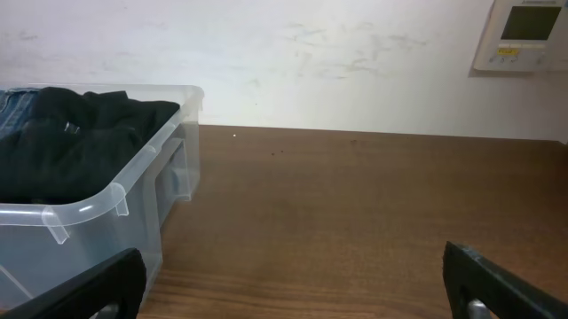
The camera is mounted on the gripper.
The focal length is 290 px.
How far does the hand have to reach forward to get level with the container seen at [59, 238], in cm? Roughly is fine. 7 cm
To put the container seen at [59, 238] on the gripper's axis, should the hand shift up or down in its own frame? down
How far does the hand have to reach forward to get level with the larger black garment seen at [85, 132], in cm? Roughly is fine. 17 cm
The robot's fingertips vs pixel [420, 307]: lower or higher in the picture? higher
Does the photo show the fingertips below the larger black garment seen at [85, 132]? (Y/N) Y
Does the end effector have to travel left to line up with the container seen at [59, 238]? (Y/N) Y
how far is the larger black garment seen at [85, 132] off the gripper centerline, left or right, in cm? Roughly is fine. 18 cm left
